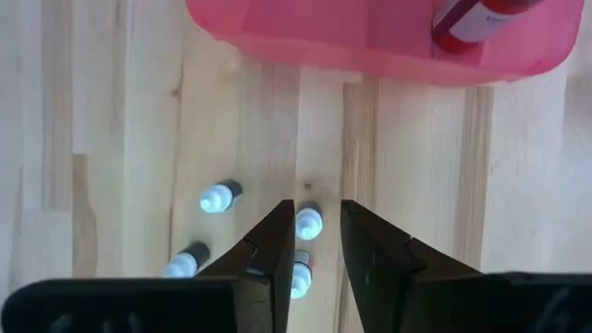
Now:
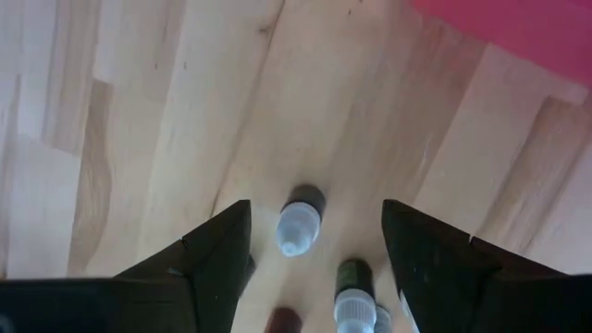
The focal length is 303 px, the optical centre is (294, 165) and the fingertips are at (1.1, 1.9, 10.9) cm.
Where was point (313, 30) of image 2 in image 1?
[203, 85]
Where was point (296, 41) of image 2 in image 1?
[195, 93]
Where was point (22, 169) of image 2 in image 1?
[29, 234]
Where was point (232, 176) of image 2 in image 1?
[178, 191]
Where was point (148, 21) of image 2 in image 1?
[103, 107]
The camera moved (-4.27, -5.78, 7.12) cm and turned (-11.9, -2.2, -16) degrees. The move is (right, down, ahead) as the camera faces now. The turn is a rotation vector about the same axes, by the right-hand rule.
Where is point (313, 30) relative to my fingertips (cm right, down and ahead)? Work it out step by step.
Same point in image 1: (203, 85)
Lens distortion: small
With the camera's turn undone = (203, 85) rotated by (11.9, 2.2, 16) degrees = (245, -8)
Disparity in x = 245 - 313 = -68 px
Pixels from centre = 245 - 294 = -49 px
Depth = (focal length * move right - pixels from centre * move ahead) / disparity = (303 * (-4.27) - (-49) * 7.12) / (-68) = (-1293.81 - (-348.88)) / (-68) = -944.93 / (-68) = 13.9 cm
Right of the camera = (x - centre x) * depth / focal length = (313 - 294) * 13.9 / 303 = 0.9 cm
Down from the camera = (y - centre y) * depth / focal length = (30 - 165) * 13.9 / 303 = -6.2 cm
From the fingertips = (right, down, depth) - fingertips = (0.9, -6.2, 13.9) - (1.1, 1.9, 10.9) = (-0.2, -8.1, 3.0) cm
Would the fingertips close on that exact spot? no
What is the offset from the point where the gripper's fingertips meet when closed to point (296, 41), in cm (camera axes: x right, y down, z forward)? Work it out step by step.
Same point in image 1: (195, 93)
Lens distortion: small
With the camera's turn undone = (195, 93) rotated by (11.9, 2.2, 16) degrees = (234, -2)
Disparity in x = 234 - 296 = -62 px
Pixels from centre = 234 - 294 = -60 px
Depth = (focal length * move right - pixels from centre * move ahead) / disparity = (303 * (-4.27) - (-60) * 7.12) / (-62) = (-1293.81 - (-427.2)) / (-62) = -866.61 / (-62) = 14.0 cm
Right of the camera = (x - centre x) * depth / focal length = (296 - 294) * 14.0 / 303 = 0.1 cm
Down from the camera = (y - centre y) * depth / focal length = (41 - 165) * 14.0 / 303 = -5.7 cm
From the fingertips = (right, down, depth) - fingertips = (0.1, -5.7, 14.0) - (1.1, 1.9, 10.9) = (-1.0, -7.6, 3.1) cm
Would the fingertips close on that exact spot? no
